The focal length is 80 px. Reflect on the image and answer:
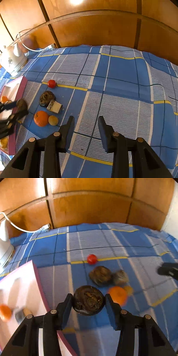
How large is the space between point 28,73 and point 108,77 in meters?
0.336

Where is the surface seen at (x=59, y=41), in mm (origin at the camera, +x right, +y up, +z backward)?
(-151, 253, -373)

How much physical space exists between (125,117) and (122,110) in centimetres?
1.6

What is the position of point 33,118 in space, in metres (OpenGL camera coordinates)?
(-0.159, -0.082, -0.191)

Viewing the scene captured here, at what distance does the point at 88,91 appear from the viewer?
214mm

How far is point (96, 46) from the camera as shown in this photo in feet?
1.093

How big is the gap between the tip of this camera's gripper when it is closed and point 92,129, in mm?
54

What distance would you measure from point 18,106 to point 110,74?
0.260 m

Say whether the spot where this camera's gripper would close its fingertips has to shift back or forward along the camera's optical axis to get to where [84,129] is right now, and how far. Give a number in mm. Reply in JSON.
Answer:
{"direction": "forward", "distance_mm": 38}

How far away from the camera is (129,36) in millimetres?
272

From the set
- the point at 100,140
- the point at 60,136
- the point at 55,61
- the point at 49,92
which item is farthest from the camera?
the point at 55,61

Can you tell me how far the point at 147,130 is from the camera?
137 mm

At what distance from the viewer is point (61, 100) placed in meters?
0.212

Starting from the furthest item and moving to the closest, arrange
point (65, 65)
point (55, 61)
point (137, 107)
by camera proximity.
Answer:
1. point (55, 61)
2. point (65, 65)
3. point (137, 107)

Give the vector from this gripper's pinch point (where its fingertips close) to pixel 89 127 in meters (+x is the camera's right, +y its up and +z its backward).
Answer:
(0.005, -0.035, -0.039)

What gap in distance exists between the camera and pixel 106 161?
0.117 meters

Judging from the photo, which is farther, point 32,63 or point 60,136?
point 32,63

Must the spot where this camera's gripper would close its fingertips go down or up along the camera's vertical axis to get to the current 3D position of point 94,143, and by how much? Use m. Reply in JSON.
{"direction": "down", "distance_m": 0.063}

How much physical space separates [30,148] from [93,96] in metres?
0.175

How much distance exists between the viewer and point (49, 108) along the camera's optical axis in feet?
0.554

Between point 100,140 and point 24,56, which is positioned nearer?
point 100,140

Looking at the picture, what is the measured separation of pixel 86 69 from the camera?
0.849ft

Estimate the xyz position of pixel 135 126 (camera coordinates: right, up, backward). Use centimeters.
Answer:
(10.1, -7.9, -15.1)

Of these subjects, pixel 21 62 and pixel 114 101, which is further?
pixel 21 62

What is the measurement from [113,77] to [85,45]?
23.0 centimetres

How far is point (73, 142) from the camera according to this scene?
0.150m

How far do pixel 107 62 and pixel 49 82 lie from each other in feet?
0.628
